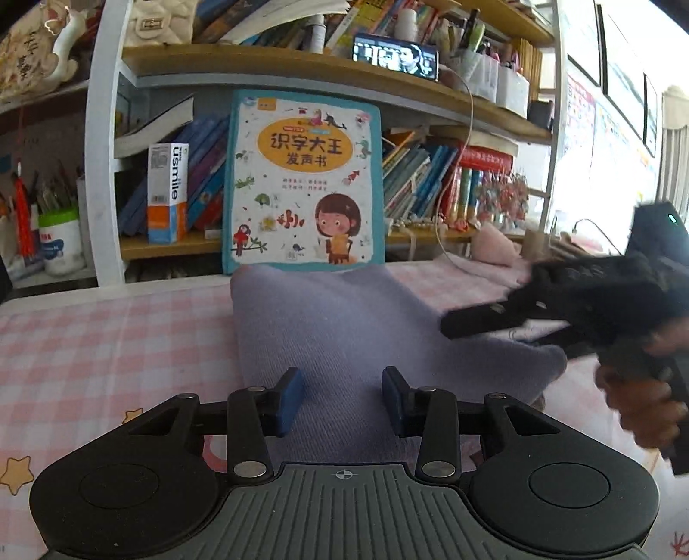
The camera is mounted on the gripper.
- Do you think the pink checked tablecloth at <108, 340> or the picture book at <304, 181> is closer to the camera?
= pink checked tablecloth
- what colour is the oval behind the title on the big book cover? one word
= Orange
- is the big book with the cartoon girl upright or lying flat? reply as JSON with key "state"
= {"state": "upright"}
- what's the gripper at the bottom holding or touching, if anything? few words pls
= possibly touching the draped cloth
- Camera distance of the bookshelf at <267, 73> (centimetres)? Leave out the unit.
= 43.9
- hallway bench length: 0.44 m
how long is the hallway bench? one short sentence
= The hallway bench is 0.44 m long.
